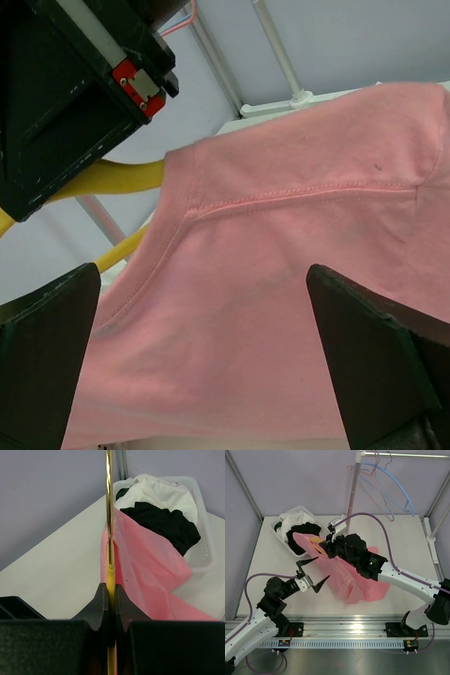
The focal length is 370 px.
The z-distance from the camera to pixel (x=71, y=104) is 141 millimeters.
The z-distance from the camera to pixel (x=219, y=62) is 930 millimeters.
The camera's distance to pixel (x=39, y=307) comes out to 95 millimeters.
Along the camera's viewing axis, pixel (x=217, y=322) is 210 millimeters out.
Between pixel (x=43, y=119) and pixel (x=305, y=194), the one lying at greater depth is pixel (x=305, y=194).
